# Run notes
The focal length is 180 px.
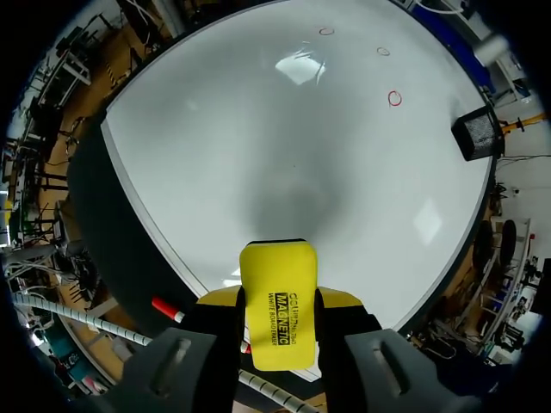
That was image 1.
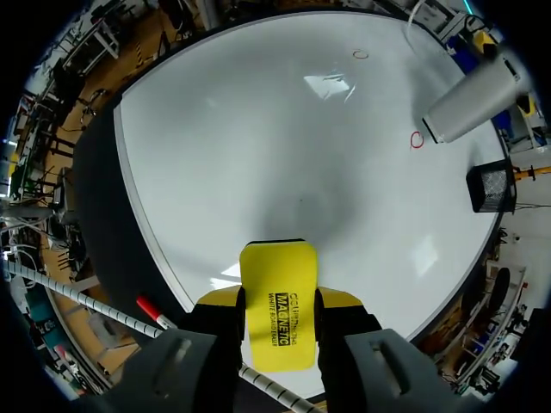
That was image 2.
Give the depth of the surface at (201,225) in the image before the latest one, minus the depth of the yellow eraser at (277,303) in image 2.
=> 7.9 cm
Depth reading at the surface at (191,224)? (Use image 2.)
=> 17.2 cm
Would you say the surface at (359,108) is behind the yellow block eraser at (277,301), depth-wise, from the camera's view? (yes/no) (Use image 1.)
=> yes
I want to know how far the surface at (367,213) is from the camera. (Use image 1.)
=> 18.4 cm
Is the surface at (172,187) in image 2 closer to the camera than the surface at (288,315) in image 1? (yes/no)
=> no
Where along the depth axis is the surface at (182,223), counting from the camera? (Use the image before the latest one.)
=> 17.7 cm
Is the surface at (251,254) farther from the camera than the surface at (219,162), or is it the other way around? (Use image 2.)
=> the surface at (219,162)
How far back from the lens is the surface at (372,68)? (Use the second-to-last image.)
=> 18.1 cm
